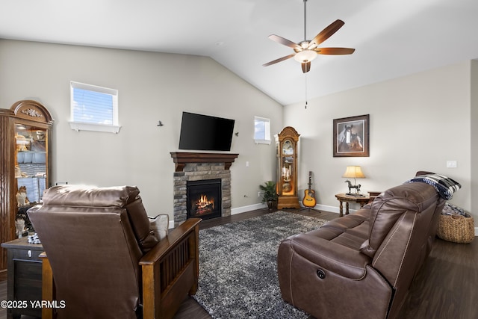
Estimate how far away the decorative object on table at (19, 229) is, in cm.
241.2
